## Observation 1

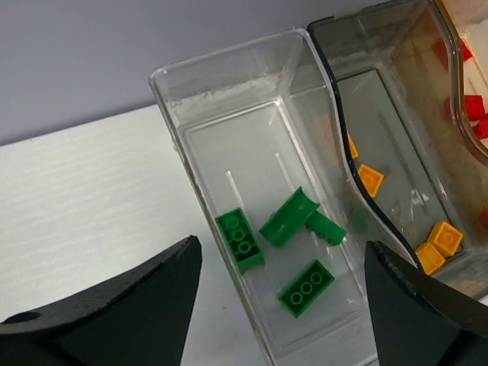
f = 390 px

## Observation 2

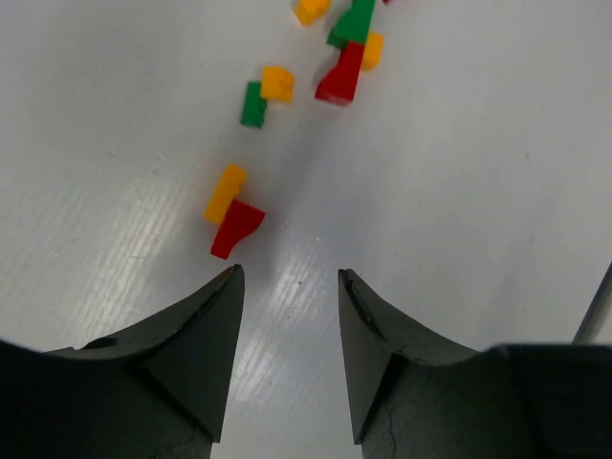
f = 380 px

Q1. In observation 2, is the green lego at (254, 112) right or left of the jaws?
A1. left

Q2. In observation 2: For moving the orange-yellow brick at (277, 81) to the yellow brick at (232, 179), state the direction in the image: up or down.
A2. down

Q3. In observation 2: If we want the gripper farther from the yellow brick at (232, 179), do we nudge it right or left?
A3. right

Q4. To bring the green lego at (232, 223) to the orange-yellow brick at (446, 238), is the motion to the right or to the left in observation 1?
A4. right

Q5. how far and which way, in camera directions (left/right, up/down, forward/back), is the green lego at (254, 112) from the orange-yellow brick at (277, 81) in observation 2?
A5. left 0.013m / down 0.015m / forward 0.003m

